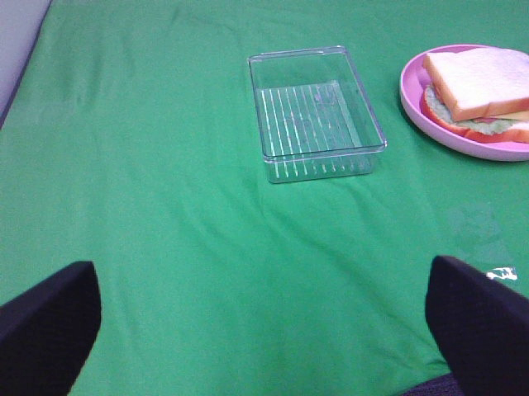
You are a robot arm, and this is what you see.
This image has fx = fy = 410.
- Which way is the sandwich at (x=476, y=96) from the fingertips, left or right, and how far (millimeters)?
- That's 248 mm right.
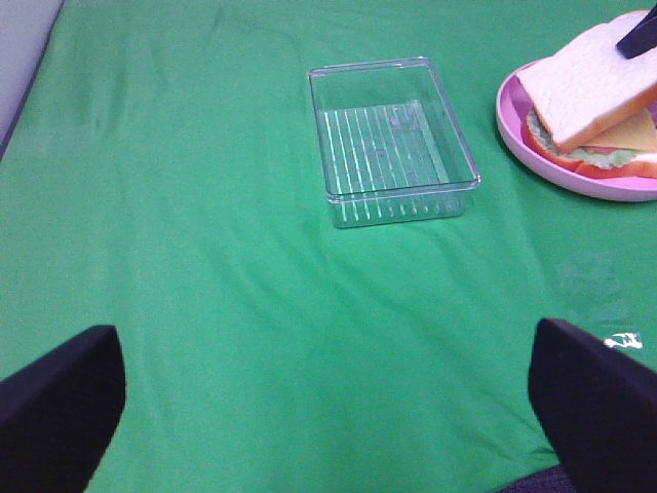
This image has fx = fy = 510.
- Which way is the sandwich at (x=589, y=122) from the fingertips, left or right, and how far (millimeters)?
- That's 243 mm right.
